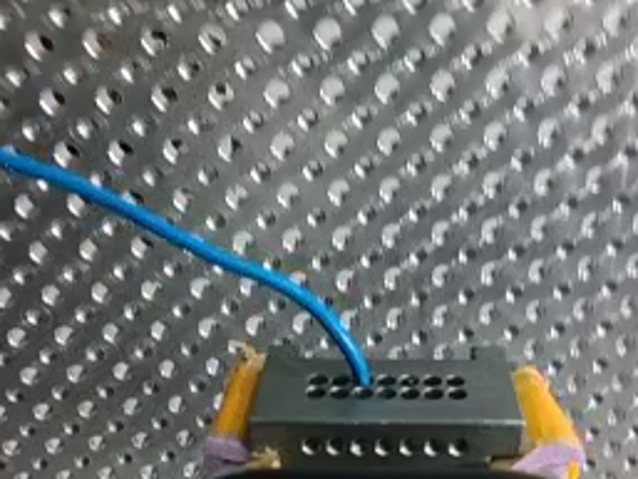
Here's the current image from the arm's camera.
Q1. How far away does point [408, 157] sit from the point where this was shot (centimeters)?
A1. ~27.2 centimeters.

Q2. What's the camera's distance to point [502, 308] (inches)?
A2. ~11.7 inches.

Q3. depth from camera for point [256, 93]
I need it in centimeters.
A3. ~26.5 centimeters.

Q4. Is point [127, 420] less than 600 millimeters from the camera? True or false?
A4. True.

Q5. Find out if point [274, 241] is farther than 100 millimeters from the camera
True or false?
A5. True.

